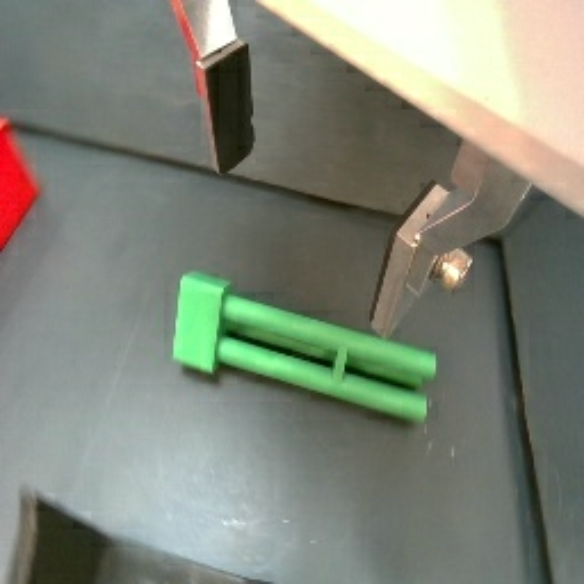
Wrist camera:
Input: Check whether the point at (112,263) lies at a greater depth than the point at (110,523).
Output: Yes
Input: Camera distance of the point at (30,245)? Use a full sentence.
Output: From where the picture was taken, the point at (30,245) is about 265 millimetres away.
Input: Work out whether the point at (384,144) or the point at (284,452) is the more distant one. Use a full sentence.
Output: Of the two, the point at (384,144) and the point at (284,452), the farther is the point at (384,144).
Input: Estimate how far from the lens the point at (37,445) is. Use a full sentence.
Output: The range from the camera to the point at (37,445) is 202 millimetres.
Input: What distance separates the point at (199,372) from the camera? Use a full sentence.
Output: The range from the camera to the point at (199,372) is 225 millimetres.
